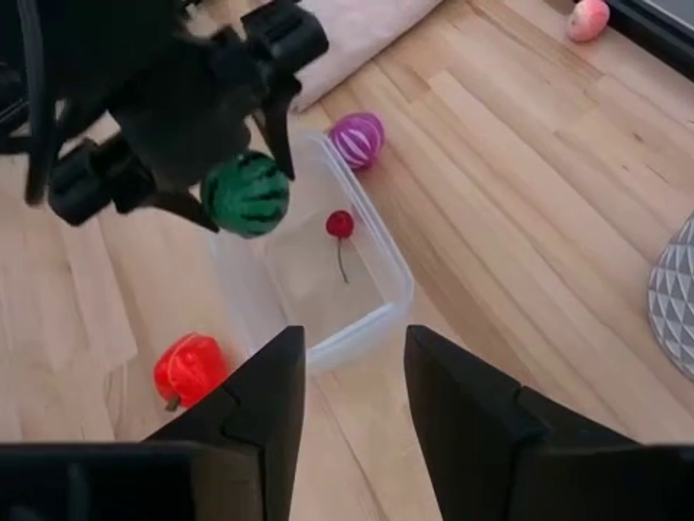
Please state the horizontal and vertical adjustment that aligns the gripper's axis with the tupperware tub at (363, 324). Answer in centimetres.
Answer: right 2.5; down 12.3
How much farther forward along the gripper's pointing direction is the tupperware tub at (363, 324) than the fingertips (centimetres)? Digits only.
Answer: 24.3
